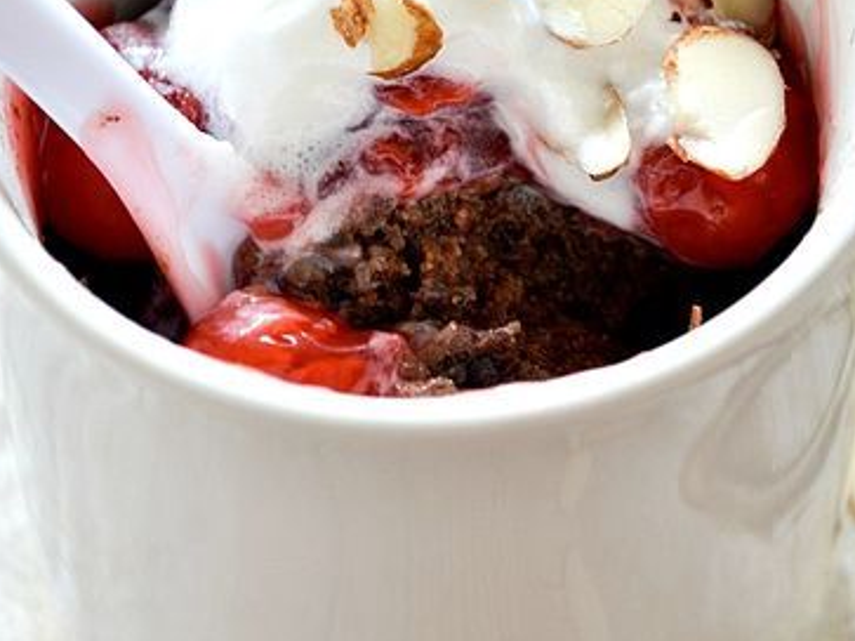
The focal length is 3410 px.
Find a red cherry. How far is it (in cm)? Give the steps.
Location: (83, 180)
Edge pixels: (74, 243), (151, 29)
Size in pixels = √((151 - 74)² + (243 - 29)²) = 227 px
True size ≈ 2.1 cm
Distance from the camera = focal length × true size / size in pixels = 3410 × 2.1 / 227 = 31.5 cm
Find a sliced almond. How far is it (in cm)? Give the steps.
Location: (724, 100)
Edge pixels: (705, 27), (745, 175)
Size in pixels = √((745 - 705)² + (175 - 27)²) = 153 px
True size ≈ 1.4 cm
Distance from the camera = focal length × true size / size in pixels = 3410 × 1.4 / 153 = 31.2 cm
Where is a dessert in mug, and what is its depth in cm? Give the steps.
Location: (460, 107)
Edge pixels: (36, 156), (806, 78)
Size in pixels = √((806 - 36)² + (156 - 78)²) = 774 px
True size ≈ 7.0 cm
Distance from the camera = focal length × true size / size in pixels = 3410 × 7.0 / 774 = 30.8 cm
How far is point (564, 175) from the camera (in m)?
0.309
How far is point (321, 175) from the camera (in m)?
0.309
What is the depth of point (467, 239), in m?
0.310
